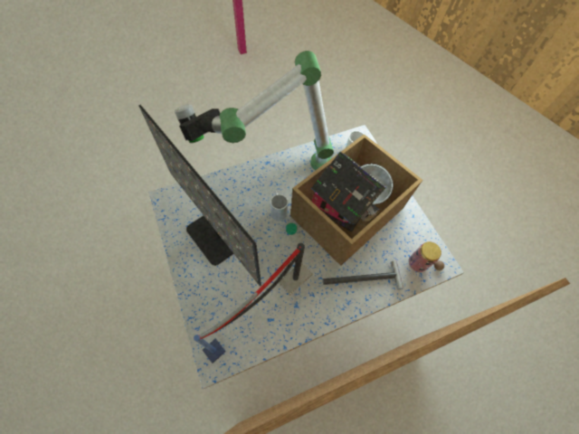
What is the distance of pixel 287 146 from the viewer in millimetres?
2692

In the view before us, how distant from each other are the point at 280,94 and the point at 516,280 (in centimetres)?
208.5

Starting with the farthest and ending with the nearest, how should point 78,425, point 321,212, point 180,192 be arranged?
point 78,425
point 180,192
point 321,212

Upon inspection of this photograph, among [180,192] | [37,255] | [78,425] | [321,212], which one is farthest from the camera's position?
[37,255]

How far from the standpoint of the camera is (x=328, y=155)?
1.476m

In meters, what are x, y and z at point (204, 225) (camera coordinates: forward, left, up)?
(1.405, 0.352, -0.035)

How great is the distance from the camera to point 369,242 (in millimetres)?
1407

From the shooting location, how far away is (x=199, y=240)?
4.502 feet

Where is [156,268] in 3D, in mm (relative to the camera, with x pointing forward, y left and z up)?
(2190, 857, -328)

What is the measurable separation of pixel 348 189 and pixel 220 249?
556 mm

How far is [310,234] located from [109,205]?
1680 mm

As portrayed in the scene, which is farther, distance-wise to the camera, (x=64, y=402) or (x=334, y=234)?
(x=64, y=402)

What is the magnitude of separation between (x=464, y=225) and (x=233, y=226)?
2.029m

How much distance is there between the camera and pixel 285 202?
1.408m

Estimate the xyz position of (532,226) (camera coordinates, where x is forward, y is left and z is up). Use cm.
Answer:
(243.5, -173.5, -6.8)

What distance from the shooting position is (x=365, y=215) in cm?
135.1

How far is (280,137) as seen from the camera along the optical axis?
2.728 metres

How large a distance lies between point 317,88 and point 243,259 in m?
0.628

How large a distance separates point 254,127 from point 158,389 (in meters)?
1.952

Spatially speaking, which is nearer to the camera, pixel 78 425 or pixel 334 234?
pixel 334 234

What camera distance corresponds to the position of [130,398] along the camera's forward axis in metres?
1.846

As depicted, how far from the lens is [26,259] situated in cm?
218.6
